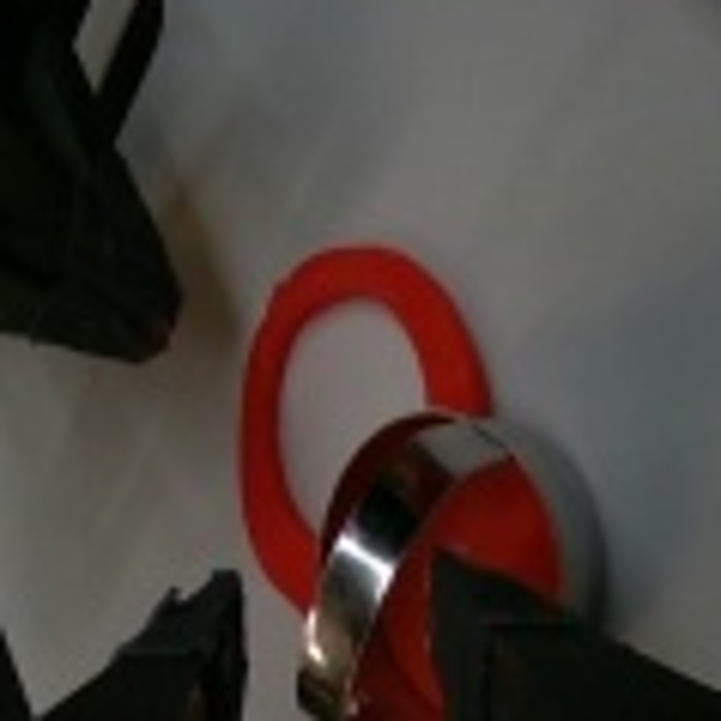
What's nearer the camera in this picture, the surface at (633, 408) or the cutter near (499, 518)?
the cutter near (499, 518)
